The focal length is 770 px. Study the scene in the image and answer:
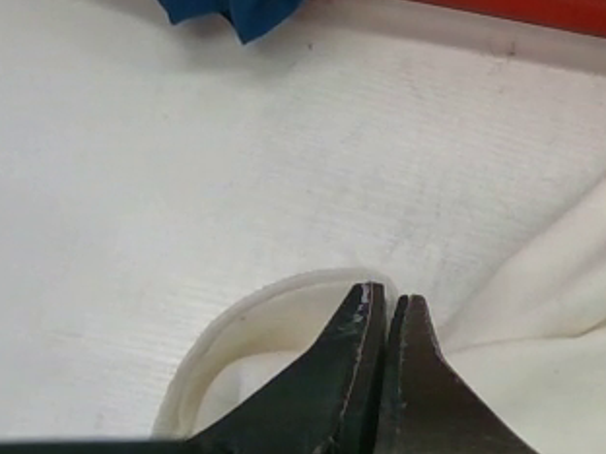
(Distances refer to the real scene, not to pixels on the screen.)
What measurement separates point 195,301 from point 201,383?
0.03m

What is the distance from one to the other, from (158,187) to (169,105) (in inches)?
1.56

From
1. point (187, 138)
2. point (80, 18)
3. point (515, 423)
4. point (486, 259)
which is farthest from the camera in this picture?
point (80, 18)

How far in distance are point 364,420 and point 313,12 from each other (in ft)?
1.00

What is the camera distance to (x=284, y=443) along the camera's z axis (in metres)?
0.08

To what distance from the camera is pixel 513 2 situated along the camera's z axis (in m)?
0.34

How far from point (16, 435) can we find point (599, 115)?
28.1cm

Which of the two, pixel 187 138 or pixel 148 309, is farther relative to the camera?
pixel 187 138

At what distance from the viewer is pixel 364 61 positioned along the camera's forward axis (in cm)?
35.7

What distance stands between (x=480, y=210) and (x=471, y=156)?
0.086 ft

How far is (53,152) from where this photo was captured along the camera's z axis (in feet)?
1.15

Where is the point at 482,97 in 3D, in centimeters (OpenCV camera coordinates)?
(8.3, -6.0, 34.7)

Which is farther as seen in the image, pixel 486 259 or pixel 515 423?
pixel 486 259

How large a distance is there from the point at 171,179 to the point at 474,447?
0.922 ft

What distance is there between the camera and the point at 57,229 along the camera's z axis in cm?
33.8

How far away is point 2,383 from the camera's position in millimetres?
317

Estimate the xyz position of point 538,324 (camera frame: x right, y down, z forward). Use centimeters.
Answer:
(9.8, 4.1, 30.9)

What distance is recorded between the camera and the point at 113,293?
327mm

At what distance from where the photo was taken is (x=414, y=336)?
0.373 ft

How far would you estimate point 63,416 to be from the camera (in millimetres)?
311

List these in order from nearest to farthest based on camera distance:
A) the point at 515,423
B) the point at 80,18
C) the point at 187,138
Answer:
the point at 515,423 → the point at 187,138 → the point at 80,18

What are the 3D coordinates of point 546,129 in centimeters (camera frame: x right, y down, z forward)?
(11.2, -4.5, 34.0)

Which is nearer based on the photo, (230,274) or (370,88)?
(230,274)
